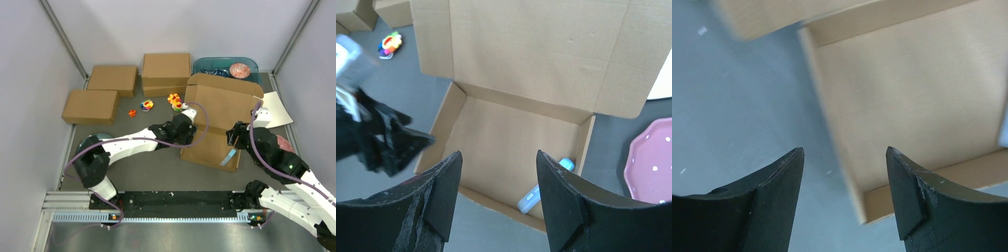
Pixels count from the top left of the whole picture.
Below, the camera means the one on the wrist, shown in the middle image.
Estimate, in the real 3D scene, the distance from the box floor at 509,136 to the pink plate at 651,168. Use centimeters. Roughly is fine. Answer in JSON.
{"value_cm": 24}
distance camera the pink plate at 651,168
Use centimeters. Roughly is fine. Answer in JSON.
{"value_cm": 31}
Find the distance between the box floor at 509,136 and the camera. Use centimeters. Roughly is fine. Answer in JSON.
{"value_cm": 40}
